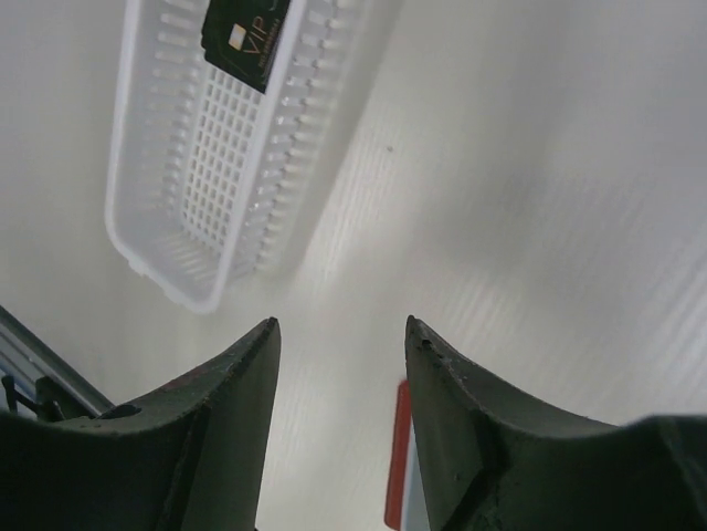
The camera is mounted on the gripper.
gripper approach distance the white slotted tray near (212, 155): 14.6 centimetres
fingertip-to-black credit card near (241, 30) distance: 17.5 centimetres
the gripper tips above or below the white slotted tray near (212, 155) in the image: below
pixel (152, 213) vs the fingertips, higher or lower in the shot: higher
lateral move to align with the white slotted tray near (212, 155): left: 8.3 centimetres
